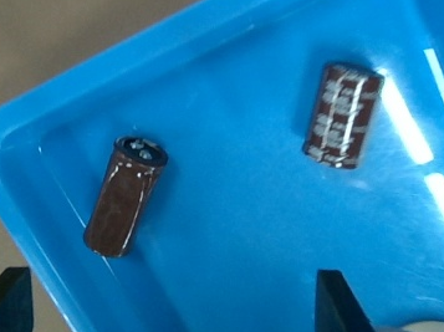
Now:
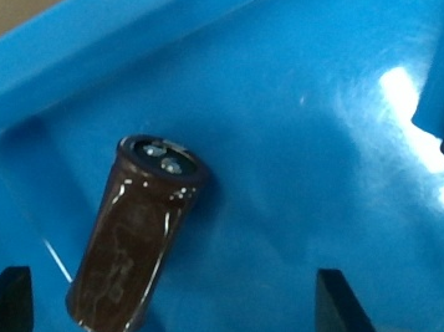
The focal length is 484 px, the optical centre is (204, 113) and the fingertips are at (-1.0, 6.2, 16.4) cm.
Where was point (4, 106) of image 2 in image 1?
[47, 119]
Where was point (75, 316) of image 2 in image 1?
[88, 244]
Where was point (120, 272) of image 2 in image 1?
[115, 218]
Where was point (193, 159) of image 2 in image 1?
[159, 150]
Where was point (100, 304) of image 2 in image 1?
[103, 237]
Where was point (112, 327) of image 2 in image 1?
[111, 251]
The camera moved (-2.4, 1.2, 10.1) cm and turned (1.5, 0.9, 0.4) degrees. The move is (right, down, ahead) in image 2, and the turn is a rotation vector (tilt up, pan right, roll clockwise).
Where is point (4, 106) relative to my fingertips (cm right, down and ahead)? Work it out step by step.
Match in image 1: (47, 119)
Lens distortion: small
Corrected for the turn = (47, 119) rotated by (-1.5, -0.9, -0.4) degrees = (39, 133)
Disparity in x = 39 - 4 = 35 px
Pixels from centre = 39 - 204 = -165 px
Depth = (focal length × move right - pixels from centre × move ahead) / disparity = (484 × (-2.4) - (-165) × 10.1) / 35 = (-1161.6 - (-1666.5)) / 35 = 504.9 / 35 = 14.4 cm
Right of the camera = (x - centre x) × depth / focal length = (4 - 204) × 14.4 / 484 = -6.0 cm
Down from the camera = (y - centre y) × depth / focal length = (106 - 113) × 14.4 / 484 = -0.2 cm
Offset = (right, down, depth) - fingertips = (-6.0, -0.2, 14.4) - (-1.0, 6.2, 16.4) = (-5.0, -6.4, -2.0) cm
Between the fingers? no
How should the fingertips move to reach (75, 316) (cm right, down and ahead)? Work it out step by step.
Match in image 1: (88, 244)
Lens distortion: small
Corrected for the turn = (88, 244) rotated by (-1.5, -0.9, -0.4) degrees = (80, 259)
Disparity in y = 259 - 316 = -57 px
Pixels from centre = 259 - 113 = 146 px
Depth = (focal length × move down - pixels from centre × move ahead) / disparity = (484 × 1.2 - 146 × 10.1) / (-57) = (580.8 - 1474.6) / (-57) = -893.8 / (-57) = 15.7 cm
Right of the camera = (x - centre x) × depth / focal length = (75 - 204) × 15.7 / 484 = -4.2 cm
Down from the camera = (y - centre y) × depth / focal length = (316 - 113) × 15.7 / 484 = 6.6 cm
Offset = (right, down, depth) - fingertips = (-4.2, 6.6, 15.7) - (-1.0, 6.2, 16.4) = (-3.2, 0.4, -0.7) cm
Between the fingers? maybe
